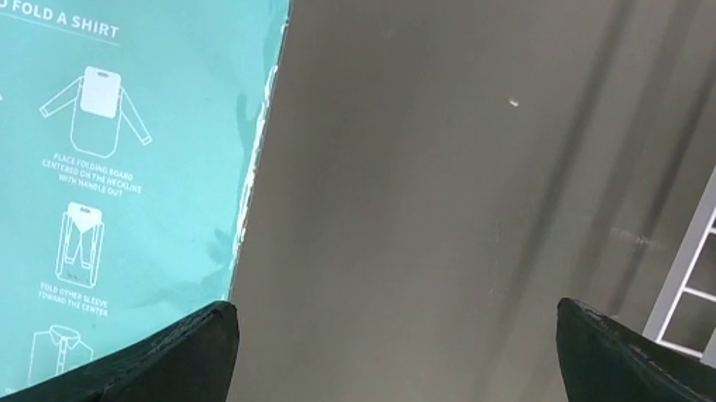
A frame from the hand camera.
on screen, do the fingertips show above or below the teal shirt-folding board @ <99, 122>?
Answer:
below
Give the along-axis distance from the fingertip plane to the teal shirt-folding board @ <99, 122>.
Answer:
approximately 14.6 centimetres
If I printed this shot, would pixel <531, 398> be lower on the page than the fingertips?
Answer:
yes
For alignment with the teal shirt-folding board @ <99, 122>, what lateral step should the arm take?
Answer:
left by 15.3 centimetres
